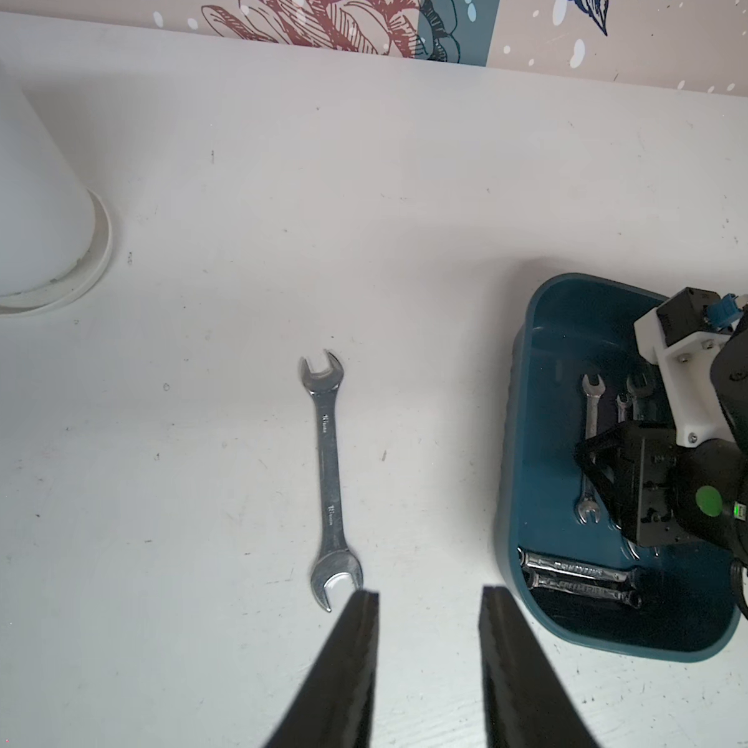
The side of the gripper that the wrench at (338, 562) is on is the left.
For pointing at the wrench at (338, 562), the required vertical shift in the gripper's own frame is down.
